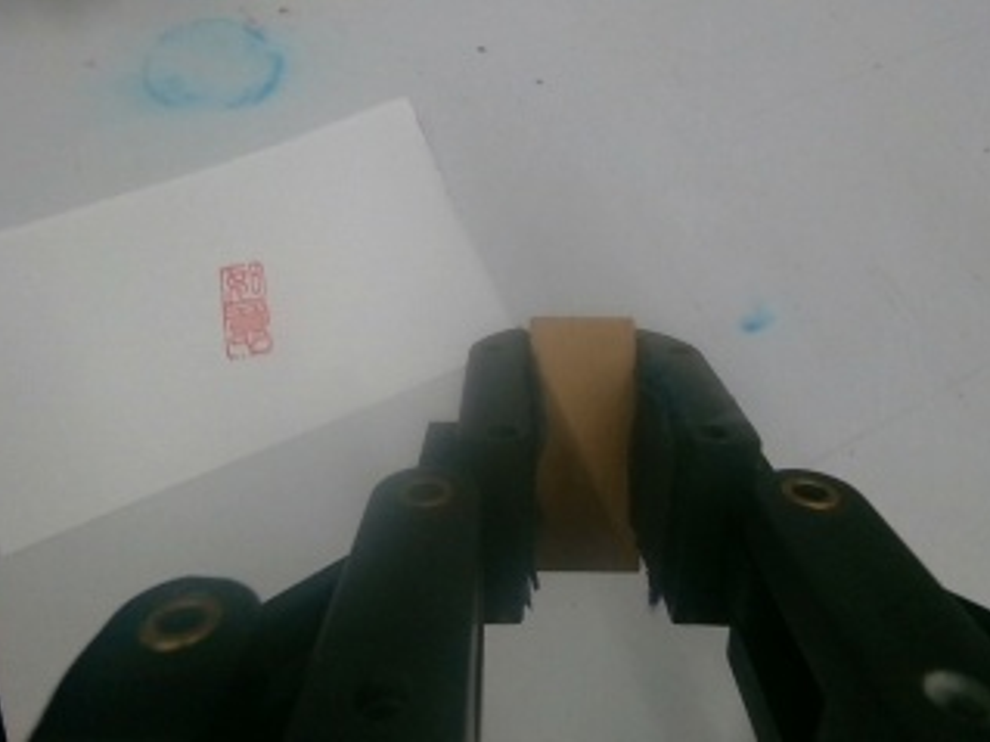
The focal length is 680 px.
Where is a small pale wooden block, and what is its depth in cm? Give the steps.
Position in the image: (581, 346)
Opposite edges: (583, 317), (586, 569)
Apparent span = sqrt((586 - 583)^2 + (569 - 317)^2) = 252 px
Actual span: about 3.6 cm
Depth = focal length * actual span / apparent span = 680 * 3.6 / 252 = 9.7 cm
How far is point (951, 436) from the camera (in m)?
0.205
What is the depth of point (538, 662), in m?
0.169
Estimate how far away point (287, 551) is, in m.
0.175
